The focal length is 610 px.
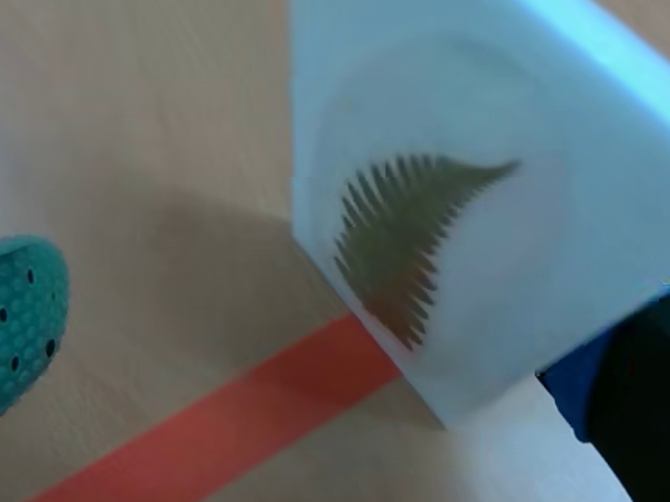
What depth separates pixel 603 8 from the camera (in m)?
0.205

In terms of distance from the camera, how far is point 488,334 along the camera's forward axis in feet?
0.349

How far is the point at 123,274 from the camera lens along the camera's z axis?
6.40 inches

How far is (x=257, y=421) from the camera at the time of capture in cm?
15.1

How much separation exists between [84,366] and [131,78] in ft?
0.287

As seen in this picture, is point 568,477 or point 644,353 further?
point 568,477

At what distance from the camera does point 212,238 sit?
0.167 m

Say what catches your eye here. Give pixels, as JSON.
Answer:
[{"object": "white leaf card", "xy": [460, 190]}]

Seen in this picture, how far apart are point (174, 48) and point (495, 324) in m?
0.139

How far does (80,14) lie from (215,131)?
0.062 metres

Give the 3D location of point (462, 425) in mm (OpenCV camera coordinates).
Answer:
(32, 44, 153)

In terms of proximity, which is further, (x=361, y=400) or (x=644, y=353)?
(x=361, y=400)

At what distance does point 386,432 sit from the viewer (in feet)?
0.497

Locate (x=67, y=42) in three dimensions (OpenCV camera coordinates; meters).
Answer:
(-0.083, -0.065, 0.189)

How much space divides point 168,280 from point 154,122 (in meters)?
0.050

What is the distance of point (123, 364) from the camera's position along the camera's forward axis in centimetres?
15.4

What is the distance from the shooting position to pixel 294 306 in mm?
162
